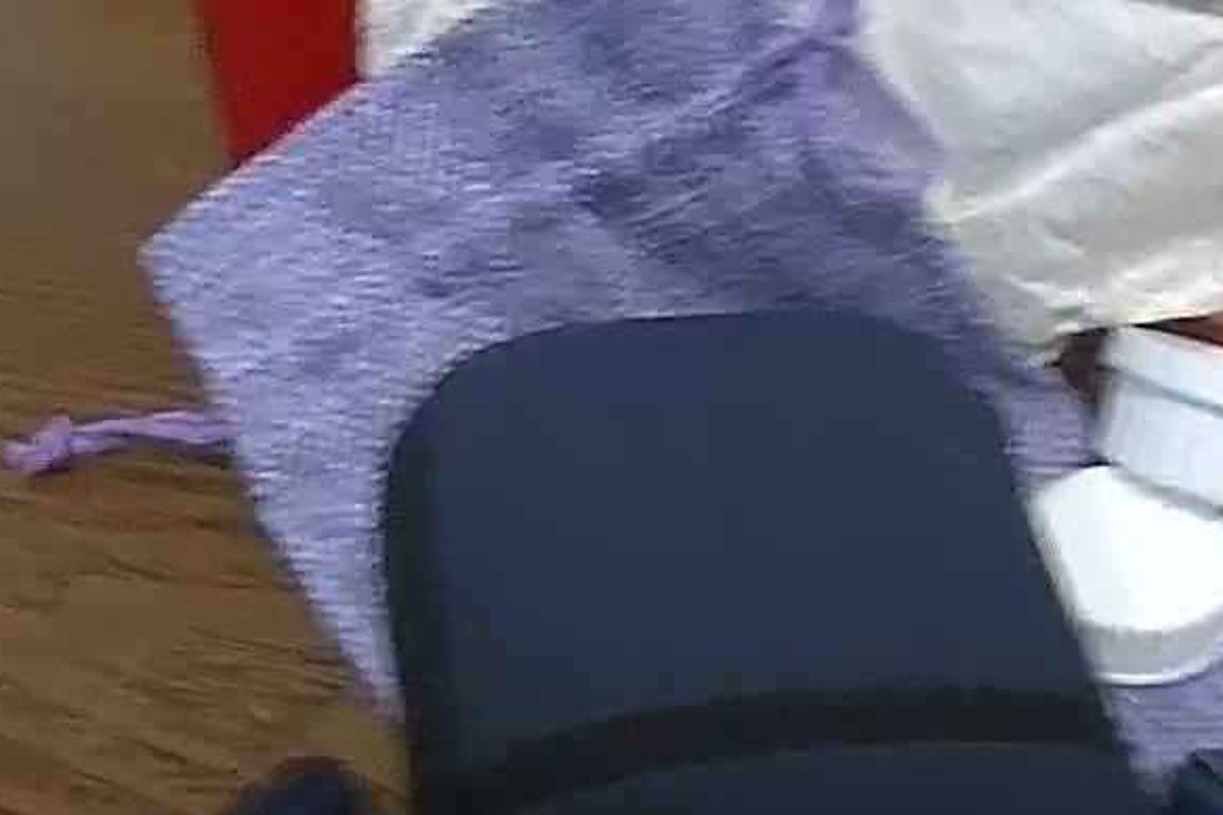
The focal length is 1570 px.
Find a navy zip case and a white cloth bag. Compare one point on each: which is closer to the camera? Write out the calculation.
Navy zip case: pixel (734, 675), depth ≈ 13.9 cm
White cloth bag: pixel (1091, 87), depth ≈ 17.8 cm
Depths: 13.9 < 17.8
Closer to the camera: navy zip case
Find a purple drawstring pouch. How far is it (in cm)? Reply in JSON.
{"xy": [545, 192], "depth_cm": 18.8}
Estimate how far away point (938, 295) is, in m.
0.19
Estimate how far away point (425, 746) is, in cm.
14.1
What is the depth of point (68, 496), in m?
0.20
